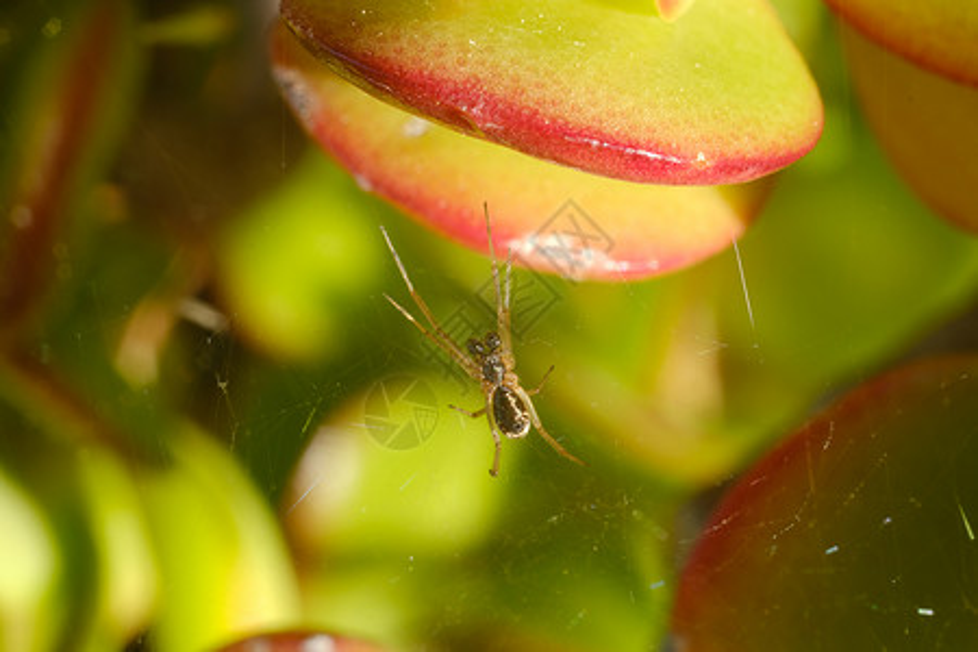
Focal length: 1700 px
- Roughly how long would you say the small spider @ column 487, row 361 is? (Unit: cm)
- About 1.4 cm.
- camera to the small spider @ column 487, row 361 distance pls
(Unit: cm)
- About 8.0 cm.
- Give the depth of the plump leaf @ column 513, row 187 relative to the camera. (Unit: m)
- About 0.078 m.
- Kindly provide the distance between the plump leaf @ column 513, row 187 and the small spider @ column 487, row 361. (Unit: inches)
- About 0.3 in.
